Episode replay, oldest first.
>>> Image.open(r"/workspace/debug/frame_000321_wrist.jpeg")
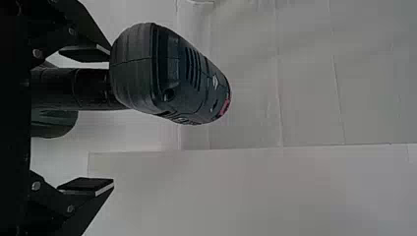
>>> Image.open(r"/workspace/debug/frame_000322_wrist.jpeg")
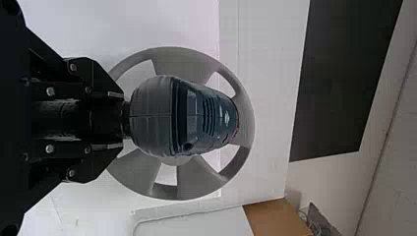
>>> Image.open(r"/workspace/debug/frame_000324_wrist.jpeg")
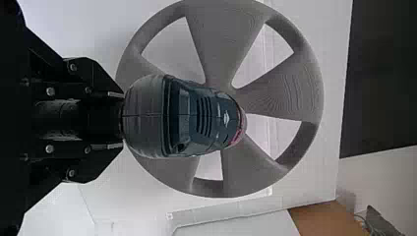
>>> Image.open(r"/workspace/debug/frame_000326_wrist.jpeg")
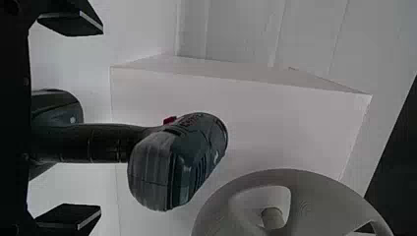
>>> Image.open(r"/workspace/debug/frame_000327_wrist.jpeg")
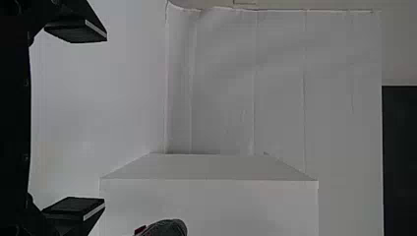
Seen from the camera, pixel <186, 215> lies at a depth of 389 mm.
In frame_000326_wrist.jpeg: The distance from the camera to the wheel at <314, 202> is 260 mm.
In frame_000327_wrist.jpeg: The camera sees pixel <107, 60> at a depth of 436 mm.
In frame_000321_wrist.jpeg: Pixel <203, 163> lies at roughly 254 mm from the camera.
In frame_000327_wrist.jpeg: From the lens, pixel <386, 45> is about 1139 mm away.
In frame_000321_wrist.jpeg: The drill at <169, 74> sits 97 mm from the camera.
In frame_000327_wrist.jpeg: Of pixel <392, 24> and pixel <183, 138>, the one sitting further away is pixel <392, 24>.
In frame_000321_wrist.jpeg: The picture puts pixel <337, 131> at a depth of 822 mm.
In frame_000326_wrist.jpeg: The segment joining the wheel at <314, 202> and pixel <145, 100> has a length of 276 mm.
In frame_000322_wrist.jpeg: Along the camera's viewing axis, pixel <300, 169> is 1462 mm out.
